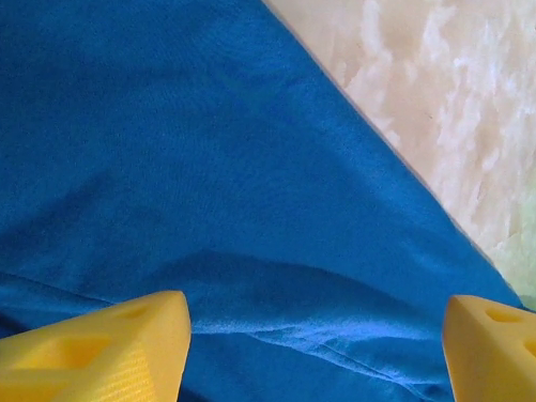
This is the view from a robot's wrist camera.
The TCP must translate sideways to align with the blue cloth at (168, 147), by 4.8 centimetres to the left.
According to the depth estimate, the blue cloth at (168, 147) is 13.5 centimetres from the camera.
